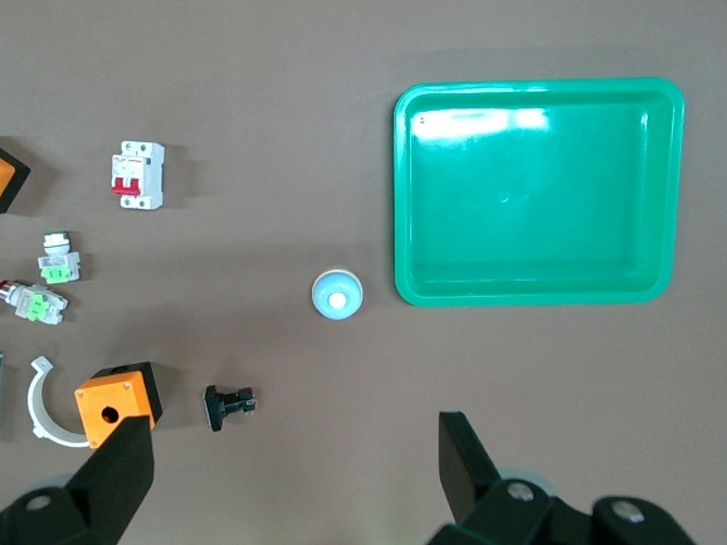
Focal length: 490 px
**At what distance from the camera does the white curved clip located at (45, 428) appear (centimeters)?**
Approximately 64.4 centimeters.

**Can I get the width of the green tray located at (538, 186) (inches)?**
Probably around 13.1 inches.

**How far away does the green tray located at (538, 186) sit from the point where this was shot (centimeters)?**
Looks like 59.6 centimeters.

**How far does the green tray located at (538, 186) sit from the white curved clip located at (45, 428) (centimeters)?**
Roughly 71.2 centimeters.

